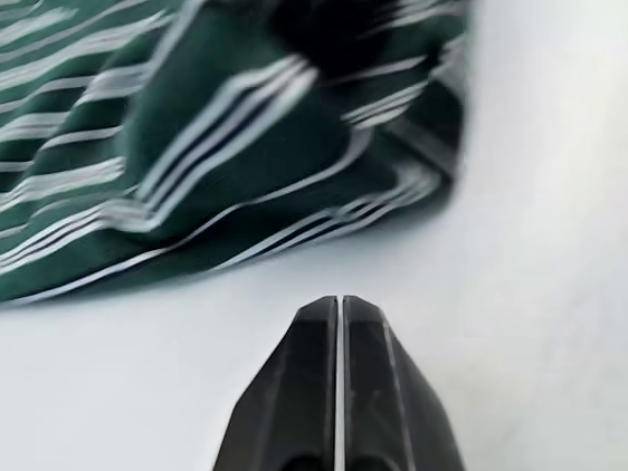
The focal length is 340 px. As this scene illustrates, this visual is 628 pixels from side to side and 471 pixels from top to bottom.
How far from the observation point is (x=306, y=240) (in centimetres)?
12.4

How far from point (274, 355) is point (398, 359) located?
0.026 metres

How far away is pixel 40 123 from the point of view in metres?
0.192

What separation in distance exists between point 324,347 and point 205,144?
60 mm

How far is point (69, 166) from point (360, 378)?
0.576 ft

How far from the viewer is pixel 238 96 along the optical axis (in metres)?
0.080

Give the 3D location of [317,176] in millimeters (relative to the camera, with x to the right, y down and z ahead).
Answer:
(1, -18, 106)

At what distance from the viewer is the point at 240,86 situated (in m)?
0.079

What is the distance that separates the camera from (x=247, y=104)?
81 mm

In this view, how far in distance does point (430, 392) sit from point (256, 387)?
0.106ft

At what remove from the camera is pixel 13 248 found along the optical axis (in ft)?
0.537

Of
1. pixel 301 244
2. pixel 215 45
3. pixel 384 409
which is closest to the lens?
pixel 384 409

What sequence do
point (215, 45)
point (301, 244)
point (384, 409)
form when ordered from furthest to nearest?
point (301, 244), point (215, 45), point (384, 409)

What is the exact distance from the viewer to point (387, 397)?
2.19 inches

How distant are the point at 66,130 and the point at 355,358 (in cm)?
18.5

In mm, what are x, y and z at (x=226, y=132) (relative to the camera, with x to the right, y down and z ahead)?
(-21, -25, 87)

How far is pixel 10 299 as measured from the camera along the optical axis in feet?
0.547

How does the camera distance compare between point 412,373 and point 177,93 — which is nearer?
point 412,373

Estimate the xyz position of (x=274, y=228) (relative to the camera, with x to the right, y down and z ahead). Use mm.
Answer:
(-14, -2, 124)

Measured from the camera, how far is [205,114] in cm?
8.4

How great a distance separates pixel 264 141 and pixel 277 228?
0.040 meters

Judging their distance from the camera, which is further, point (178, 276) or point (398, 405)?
point (178, 276)

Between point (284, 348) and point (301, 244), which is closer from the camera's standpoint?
point (284, 348)
